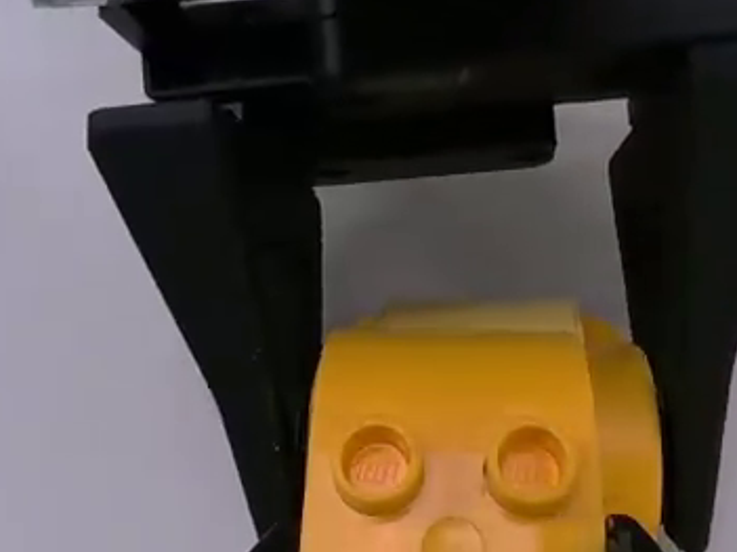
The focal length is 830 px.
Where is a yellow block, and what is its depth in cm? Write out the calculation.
Position in the image: (477, 437)
Edge pixels: (304, 521), (603, 546)
Size in the image = sqrt((603 - 304)^2 + (546 - 521)^2) = 300 px
Real size ≈ 3.1 cm
Distance from the camera = focal length * real size / size in the image = 830 * 3.1 / 300 = 8.6 cm
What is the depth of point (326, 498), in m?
0.088
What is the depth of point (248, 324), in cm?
11.5
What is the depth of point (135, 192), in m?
0.109
